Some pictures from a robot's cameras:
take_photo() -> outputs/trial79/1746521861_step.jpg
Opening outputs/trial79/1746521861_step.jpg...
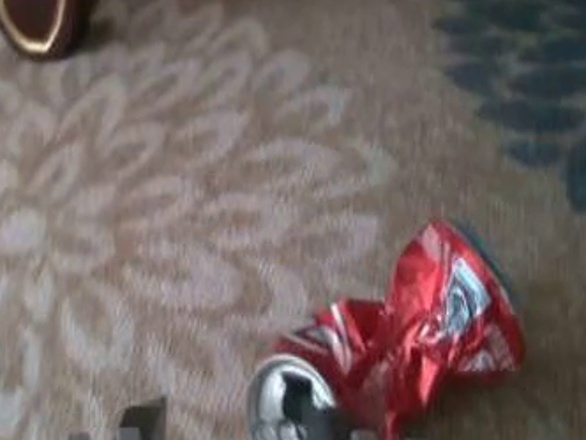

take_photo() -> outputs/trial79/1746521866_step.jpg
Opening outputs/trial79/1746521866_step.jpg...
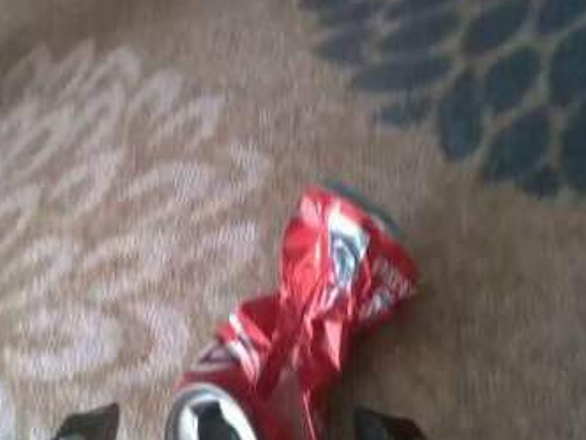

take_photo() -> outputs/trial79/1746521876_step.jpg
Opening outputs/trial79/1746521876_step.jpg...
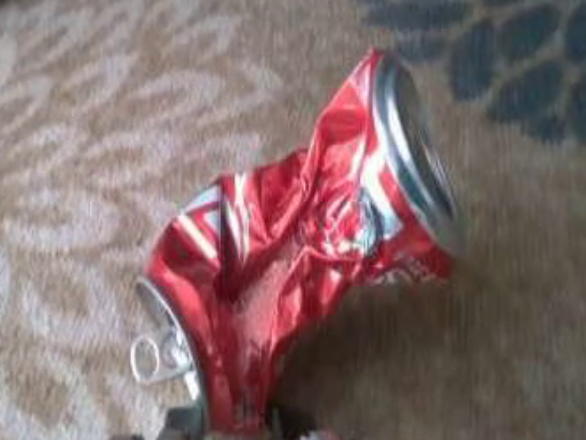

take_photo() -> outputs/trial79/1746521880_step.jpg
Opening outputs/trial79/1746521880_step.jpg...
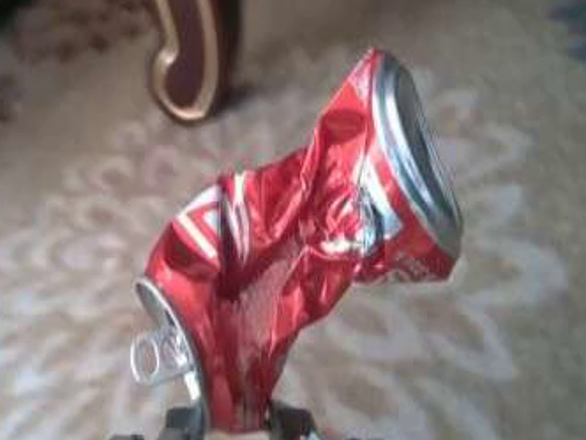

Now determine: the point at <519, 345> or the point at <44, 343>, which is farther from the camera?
The point at <44, 343>

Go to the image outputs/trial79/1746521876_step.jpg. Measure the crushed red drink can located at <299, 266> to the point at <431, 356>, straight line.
Around 8.0 centimeters

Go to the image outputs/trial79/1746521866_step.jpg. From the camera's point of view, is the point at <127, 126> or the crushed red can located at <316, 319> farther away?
The point at <127, 126>

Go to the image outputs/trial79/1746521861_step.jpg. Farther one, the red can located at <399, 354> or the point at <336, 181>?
The point at <336, 181>

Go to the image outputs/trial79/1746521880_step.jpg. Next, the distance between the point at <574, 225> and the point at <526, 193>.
Around 3.3 centimeters

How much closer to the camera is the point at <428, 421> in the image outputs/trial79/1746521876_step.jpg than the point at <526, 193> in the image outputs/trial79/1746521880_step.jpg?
15.5 centimeters

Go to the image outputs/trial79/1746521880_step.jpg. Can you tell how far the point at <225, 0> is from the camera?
Around 48.4 centimeters

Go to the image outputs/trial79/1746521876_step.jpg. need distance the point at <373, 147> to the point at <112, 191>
Around 17.2 centimeters

